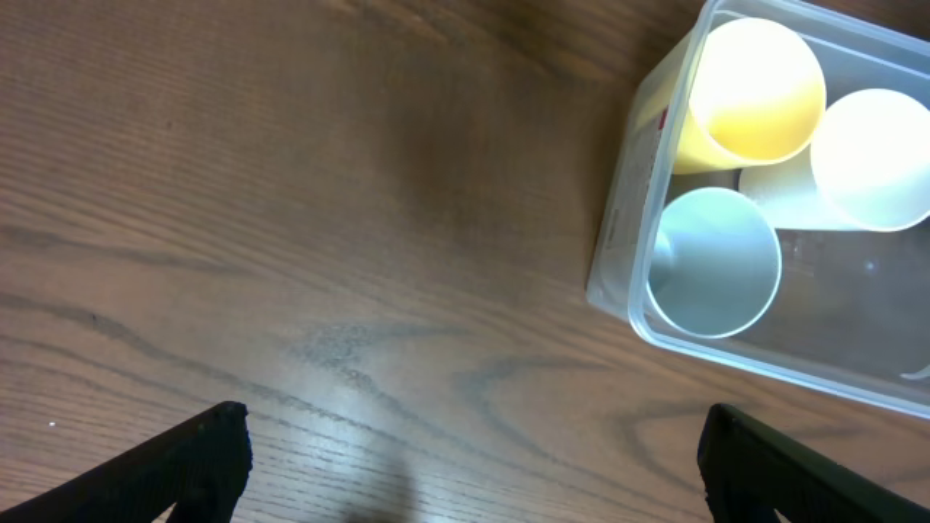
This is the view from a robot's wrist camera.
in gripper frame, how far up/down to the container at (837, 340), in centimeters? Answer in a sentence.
The up/down offset of the container at (837, 340) from the tool axis, in gripper coordinates, is 12.9 centimetres down.
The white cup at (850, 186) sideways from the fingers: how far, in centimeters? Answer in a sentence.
My estimate is 20.5 centimetres to the right.
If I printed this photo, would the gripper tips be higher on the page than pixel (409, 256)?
No.
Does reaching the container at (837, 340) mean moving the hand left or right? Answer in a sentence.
For the container at (837, 340), it's right.
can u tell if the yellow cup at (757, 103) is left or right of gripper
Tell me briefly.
Easy: right.
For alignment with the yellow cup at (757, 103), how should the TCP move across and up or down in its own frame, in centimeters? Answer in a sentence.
Move 16.6 centimetres to the right and 3.6 centimetres up.
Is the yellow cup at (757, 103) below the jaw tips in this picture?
No.
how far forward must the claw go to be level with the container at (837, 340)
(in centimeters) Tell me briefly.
21.1 centimetres or so.
